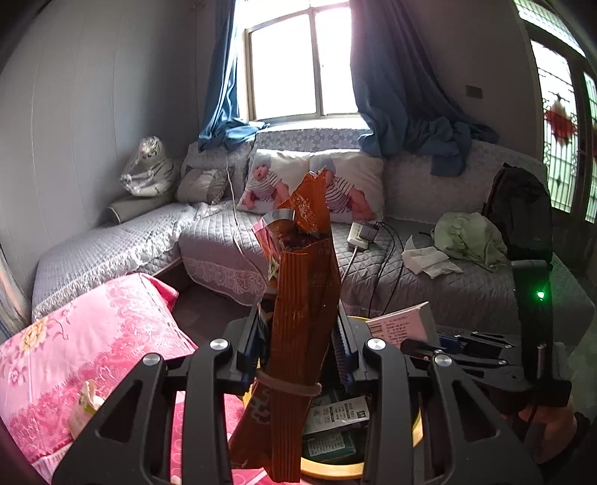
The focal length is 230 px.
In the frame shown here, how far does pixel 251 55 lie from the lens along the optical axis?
162.2 cm

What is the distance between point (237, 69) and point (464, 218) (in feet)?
6.90

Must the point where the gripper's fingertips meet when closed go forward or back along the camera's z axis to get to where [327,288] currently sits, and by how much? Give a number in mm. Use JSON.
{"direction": "back", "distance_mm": 34}

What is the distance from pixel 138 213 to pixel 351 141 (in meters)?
1.59

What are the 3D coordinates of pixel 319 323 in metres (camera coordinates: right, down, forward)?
(0.008, 0.035, 0.093)

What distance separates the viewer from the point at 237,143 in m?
1.56

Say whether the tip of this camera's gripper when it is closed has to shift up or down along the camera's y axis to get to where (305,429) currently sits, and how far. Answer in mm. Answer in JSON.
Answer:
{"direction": "down", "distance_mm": 294}

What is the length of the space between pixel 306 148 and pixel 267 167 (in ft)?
0.89

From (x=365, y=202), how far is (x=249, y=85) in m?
1.69

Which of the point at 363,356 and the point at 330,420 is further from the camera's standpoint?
the point at 330,420

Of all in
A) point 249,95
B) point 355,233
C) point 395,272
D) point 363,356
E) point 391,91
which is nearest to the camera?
point 363,356

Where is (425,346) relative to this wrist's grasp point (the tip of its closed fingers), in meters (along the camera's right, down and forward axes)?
(0.118, 0.062, 0.044)

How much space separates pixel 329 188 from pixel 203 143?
114.4 centimetres

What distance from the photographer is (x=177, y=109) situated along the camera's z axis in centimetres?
175.9

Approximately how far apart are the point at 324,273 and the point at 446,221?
914mm

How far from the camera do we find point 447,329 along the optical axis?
1.899ft

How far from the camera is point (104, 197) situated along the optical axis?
4.476ft

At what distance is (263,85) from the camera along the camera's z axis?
1741 millimetres

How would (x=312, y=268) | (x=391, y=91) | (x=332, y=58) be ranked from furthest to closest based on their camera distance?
(x=332, y=58), (x=391, y=91), (x=312, y=268)

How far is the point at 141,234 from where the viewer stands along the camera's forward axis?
107.9 cm

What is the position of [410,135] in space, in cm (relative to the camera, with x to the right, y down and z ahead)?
(56.0, -53.3, 96.6)

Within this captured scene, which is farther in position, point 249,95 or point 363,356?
point 249,95

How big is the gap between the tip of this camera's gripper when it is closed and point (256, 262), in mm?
740

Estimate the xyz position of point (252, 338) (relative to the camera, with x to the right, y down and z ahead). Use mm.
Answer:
(-18, 38, 83)

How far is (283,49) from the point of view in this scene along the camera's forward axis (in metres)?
1.49

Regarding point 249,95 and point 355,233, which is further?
point 249,95

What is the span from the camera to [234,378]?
2.55 inches
